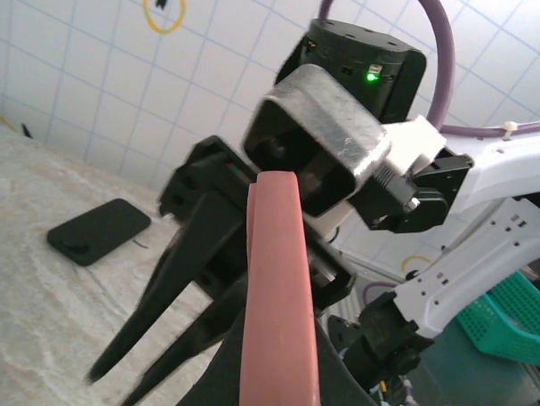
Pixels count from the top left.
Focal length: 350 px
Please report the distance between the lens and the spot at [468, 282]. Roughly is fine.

40 cm or so.

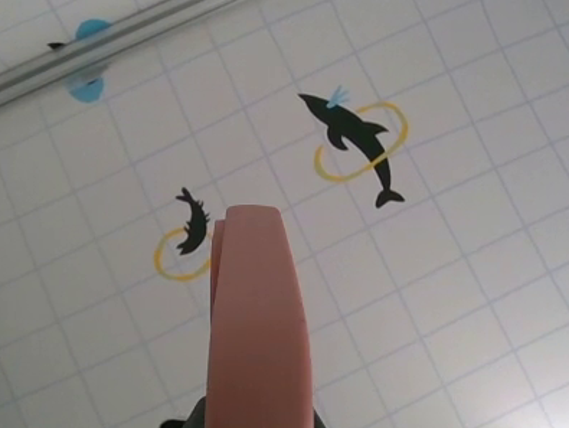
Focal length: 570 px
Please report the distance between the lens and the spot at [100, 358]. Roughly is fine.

68 cm or so.

